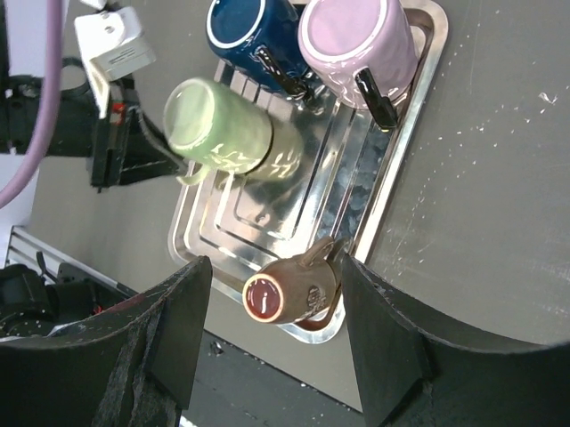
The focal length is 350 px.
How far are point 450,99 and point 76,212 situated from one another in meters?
0.596

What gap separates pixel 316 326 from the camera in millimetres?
359

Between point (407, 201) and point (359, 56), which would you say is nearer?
point (359, 56)

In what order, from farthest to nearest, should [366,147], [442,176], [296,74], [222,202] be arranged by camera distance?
[222,202] → [296,74] → [366,147] → [442,176]

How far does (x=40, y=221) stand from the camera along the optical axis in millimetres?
664

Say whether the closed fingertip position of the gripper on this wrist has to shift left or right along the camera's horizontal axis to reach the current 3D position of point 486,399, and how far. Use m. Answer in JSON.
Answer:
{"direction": "right", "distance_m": 0.034}

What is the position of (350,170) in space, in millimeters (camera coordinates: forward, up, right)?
(355, 47, 67)

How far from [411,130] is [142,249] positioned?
15.58 inches

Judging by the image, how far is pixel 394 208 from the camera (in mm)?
331

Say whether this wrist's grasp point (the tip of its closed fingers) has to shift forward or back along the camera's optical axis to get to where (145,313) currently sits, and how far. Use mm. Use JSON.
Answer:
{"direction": "back", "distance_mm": 64}

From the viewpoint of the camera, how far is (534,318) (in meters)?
0.272

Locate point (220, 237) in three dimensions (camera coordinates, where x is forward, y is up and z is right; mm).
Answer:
(435, -26, -80)

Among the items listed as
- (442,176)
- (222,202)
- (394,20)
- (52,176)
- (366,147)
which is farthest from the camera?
(52,176)

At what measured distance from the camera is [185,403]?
111 millimetres

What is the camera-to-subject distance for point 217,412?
0.416m

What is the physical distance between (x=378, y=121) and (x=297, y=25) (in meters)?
0.137

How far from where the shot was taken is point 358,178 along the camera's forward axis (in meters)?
0.350

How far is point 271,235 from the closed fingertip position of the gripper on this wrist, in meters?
0.250

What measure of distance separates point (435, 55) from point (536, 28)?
77 mm

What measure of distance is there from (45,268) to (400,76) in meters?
0.670

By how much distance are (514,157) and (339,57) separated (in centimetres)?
16.5

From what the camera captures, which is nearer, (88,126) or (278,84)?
(88,126)

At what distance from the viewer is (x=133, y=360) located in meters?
0.070

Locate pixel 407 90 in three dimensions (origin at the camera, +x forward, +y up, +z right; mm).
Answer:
(326, 119, 115)

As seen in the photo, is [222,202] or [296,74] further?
[222,202]

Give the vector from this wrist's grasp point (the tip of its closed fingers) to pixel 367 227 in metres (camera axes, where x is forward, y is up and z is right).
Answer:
(0.188, 0.010, 0.083)

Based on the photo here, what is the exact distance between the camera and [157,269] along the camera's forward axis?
0.490 m
